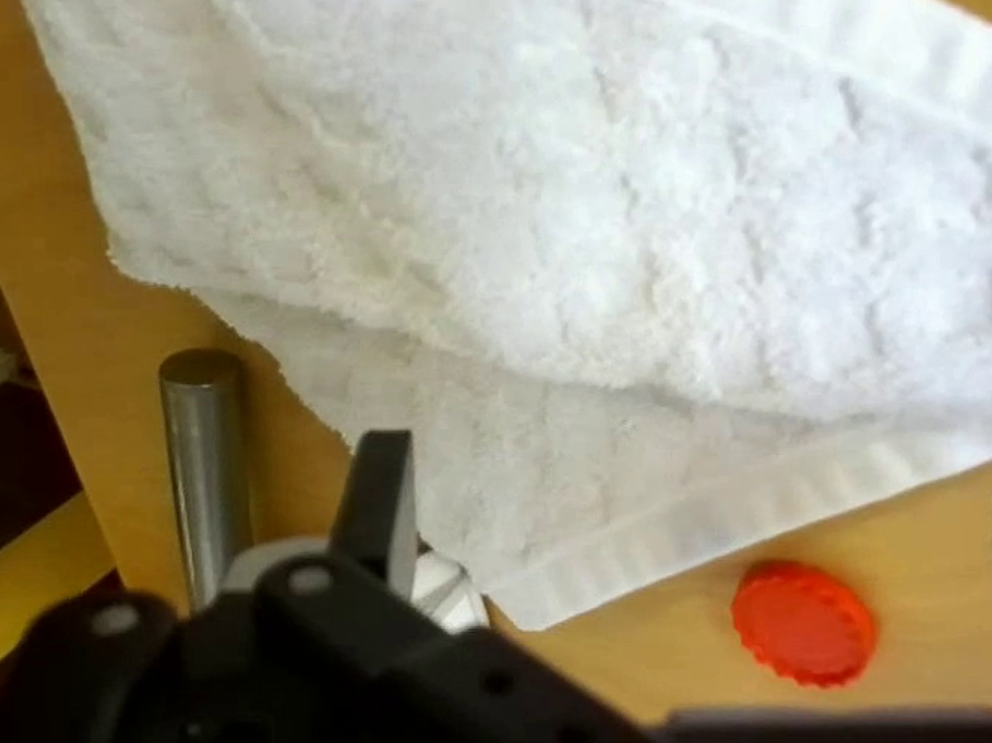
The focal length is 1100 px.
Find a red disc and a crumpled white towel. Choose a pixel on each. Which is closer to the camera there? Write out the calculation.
Red disc: pixel (805, 625), depth ≈ 24.8 cm
Crumpled white towel: pixel (592, 158), depth ≈ 17.5 cm
Compare the depths: 17.5 < 24.8
Closer to the camera: crumpled white towel
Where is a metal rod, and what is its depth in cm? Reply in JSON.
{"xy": [204, 466], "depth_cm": 31.8}
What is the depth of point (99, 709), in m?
0.09
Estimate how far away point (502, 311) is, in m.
0.19
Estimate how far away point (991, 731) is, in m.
0.09
